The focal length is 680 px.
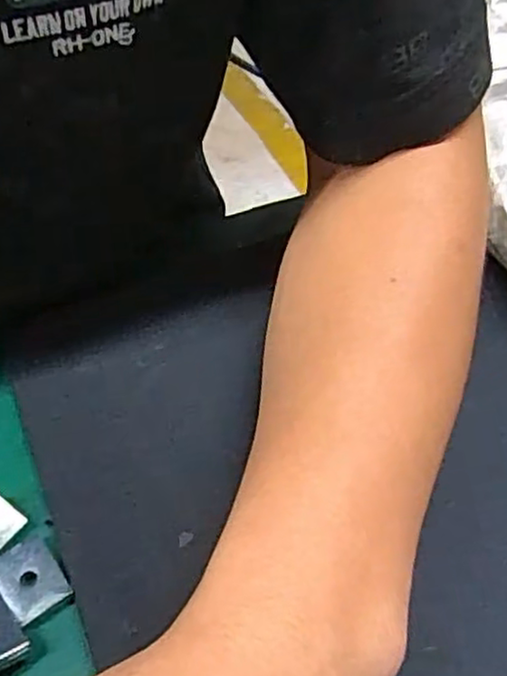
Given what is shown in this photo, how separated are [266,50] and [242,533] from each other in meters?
0.167

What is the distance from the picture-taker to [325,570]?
175 millimetres

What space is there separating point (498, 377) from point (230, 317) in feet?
0.388

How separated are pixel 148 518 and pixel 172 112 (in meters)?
0.152

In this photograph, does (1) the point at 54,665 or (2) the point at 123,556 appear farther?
(2) the point at 123,556

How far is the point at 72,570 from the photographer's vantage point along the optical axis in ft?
0.773

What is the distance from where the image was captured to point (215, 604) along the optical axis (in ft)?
0.565

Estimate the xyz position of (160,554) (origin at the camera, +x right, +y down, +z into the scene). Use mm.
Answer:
(-32, 76, 238)

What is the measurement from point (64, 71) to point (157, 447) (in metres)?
0.140

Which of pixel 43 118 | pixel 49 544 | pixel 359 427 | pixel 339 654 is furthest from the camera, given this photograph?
pixel 49 544

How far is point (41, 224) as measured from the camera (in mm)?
259

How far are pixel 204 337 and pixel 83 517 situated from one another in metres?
0.094

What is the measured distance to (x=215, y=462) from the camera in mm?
261

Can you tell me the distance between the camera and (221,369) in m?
0.291

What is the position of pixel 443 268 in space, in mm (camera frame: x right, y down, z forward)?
(67, -24, 236)

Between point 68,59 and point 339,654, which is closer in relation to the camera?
point 339,654

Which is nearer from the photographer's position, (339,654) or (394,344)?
(339,654)

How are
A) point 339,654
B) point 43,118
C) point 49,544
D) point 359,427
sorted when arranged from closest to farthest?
point 339,654
point 359,427
point 43,118
point 49,544

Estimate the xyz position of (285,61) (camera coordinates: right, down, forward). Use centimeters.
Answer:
(1.2, -9.9, 24.6)

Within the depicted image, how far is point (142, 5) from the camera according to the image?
0.681ft

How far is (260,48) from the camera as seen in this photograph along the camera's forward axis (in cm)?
24.4

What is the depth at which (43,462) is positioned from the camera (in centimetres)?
26.8

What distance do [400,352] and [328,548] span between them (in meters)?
0.069
